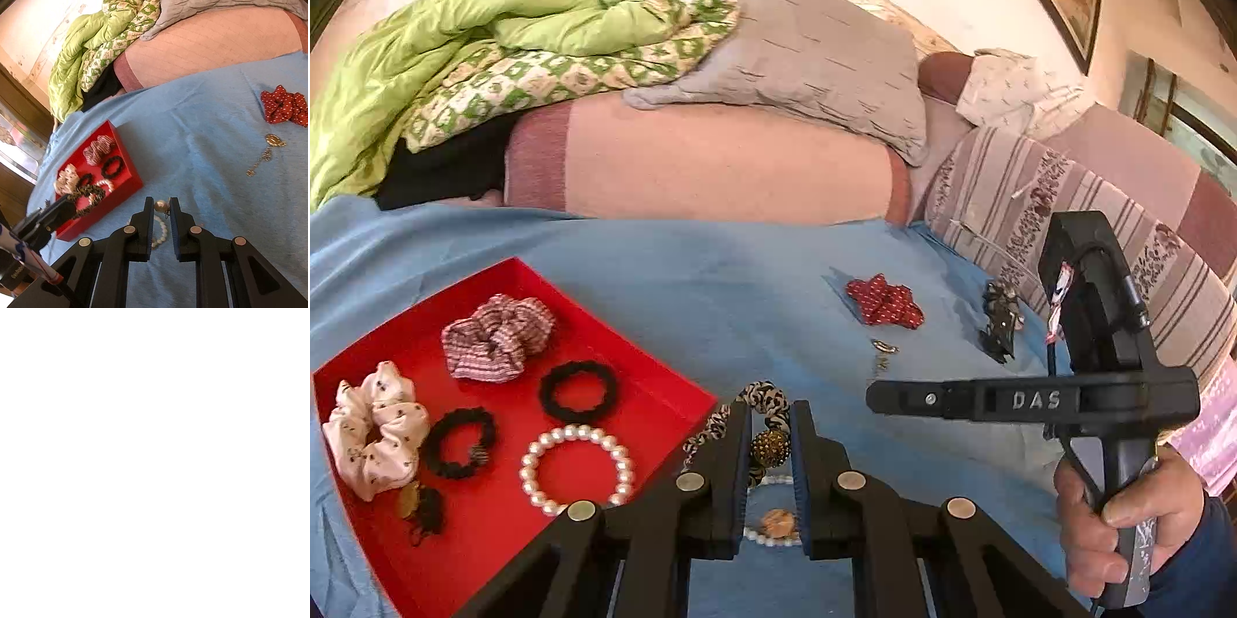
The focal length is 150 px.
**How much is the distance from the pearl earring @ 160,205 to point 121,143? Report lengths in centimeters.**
23.6

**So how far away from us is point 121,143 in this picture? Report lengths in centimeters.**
32.6

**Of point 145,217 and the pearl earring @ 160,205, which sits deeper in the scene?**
pearl earring @ 160,205

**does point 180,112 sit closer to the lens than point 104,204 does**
no

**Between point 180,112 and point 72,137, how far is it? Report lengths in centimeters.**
44.4

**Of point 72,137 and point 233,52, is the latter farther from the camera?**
no

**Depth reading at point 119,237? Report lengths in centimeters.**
6.8

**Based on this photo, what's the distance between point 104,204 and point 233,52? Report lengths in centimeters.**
51.7

